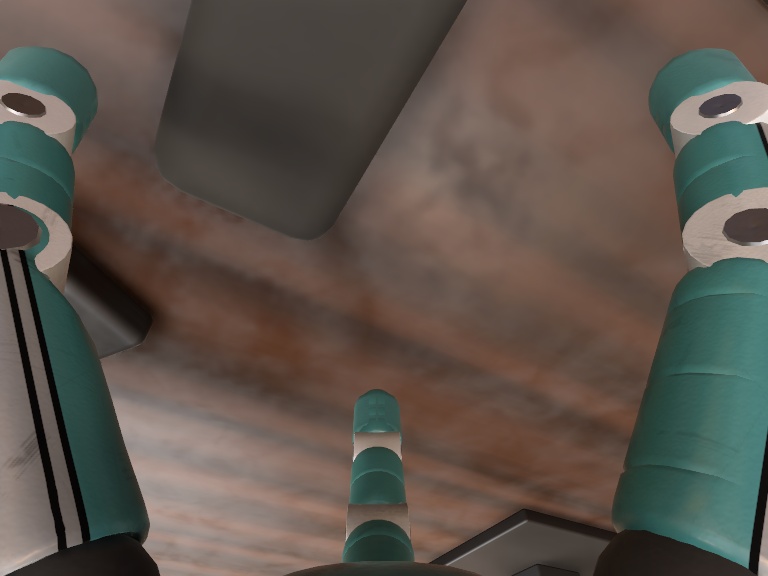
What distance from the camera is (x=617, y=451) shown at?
0.294 metres

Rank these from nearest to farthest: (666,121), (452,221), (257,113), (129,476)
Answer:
(129,476)
(666,121)
(257,113)
(452,221)

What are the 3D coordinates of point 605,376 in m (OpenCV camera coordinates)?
(0.115, 0.046, 0.243)

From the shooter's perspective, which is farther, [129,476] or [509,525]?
[509,525]

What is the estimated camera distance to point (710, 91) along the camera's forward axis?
0.091m

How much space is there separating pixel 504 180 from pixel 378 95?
0.064m

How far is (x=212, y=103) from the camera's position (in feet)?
0.400

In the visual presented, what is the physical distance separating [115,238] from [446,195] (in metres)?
0.126

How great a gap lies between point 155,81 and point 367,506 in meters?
0.141

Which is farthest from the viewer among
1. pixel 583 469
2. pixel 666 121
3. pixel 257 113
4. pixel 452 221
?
pixel 583 469

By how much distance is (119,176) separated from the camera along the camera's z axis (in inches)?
6.39

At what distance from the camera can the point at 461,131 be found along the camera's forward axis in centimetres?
15.4

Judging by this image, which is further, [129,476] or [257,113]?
[257,113]

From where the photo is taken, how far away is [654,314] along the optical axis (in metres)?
0.213

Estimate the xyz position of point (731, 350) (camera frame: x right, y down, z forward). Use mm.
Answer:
(42, 7, 56)

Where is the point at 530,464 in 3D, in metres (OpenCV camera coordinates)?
(0.095, 0.114, 0.303)

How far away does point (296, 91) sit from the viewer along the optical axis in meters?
0.120

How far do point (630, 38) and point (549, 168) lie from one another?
43 mm

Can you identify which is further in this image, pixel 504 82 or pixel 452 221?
pixel 452 221

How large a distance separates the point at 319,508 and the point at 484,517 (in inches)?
4.91

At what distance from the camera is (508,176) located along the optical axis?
0.543 ft

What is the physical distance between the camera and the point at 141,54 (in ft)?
0.448

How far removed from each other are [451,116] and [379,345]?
0.112 metres
